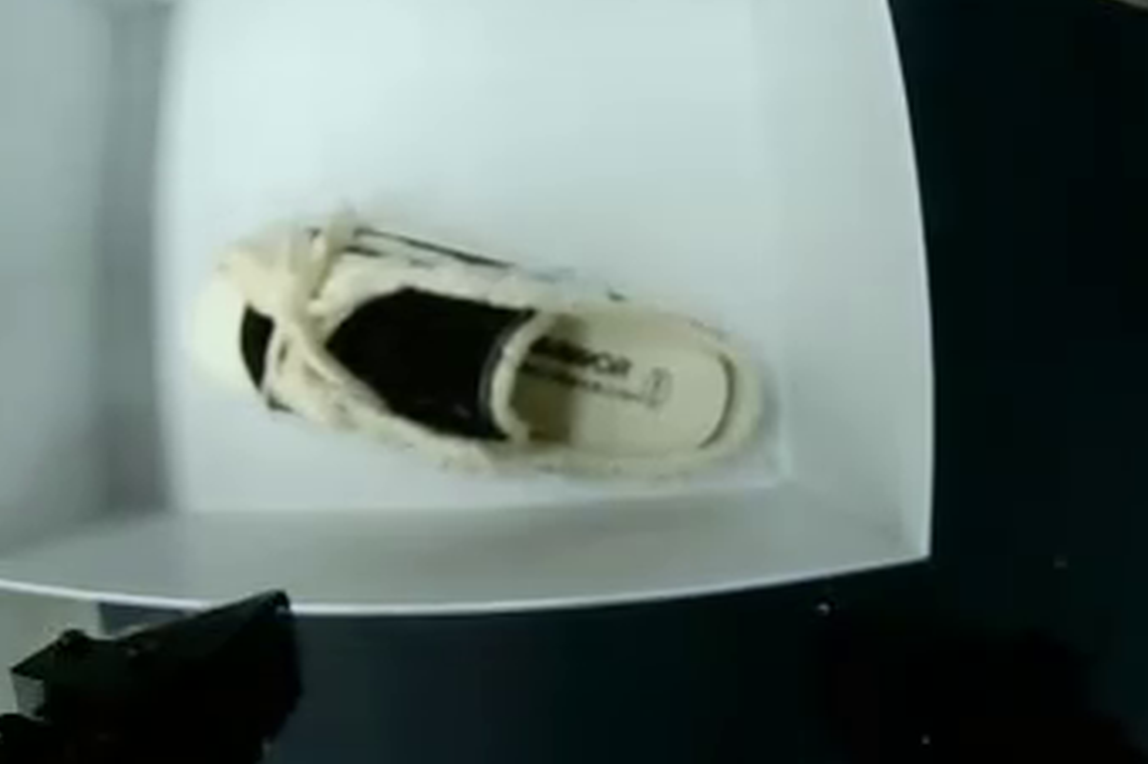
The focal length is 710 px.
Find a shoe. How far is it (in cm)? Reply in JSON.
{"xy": [442, 355], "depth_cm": 27.8}
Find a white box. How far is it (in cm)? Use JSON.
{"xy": [533, 18], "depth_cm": 33.9}
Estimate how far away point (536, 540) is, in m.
0.277
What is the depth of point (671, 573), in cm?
22.3
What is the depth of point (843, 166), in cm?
25.8
